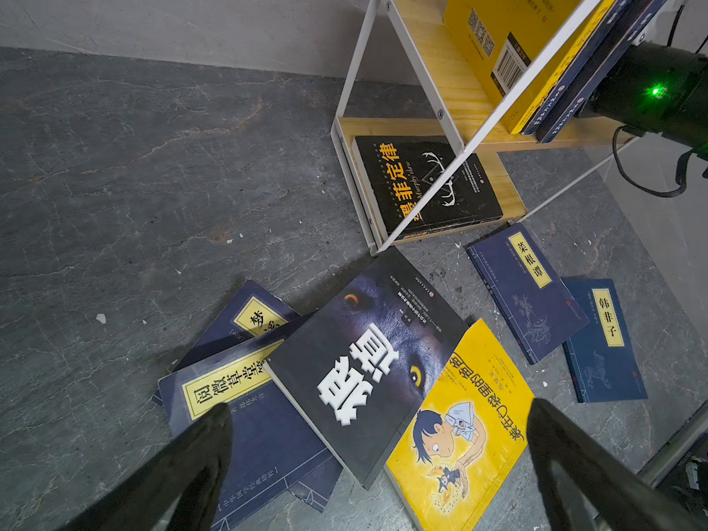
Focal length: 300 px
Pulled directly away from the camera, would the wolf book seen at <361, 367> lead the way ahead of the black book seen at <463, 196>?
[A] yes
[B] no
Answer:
B
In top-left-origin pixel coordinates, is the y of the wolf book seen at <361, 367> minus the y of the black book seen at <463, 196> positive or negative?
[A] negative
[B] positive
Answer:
B
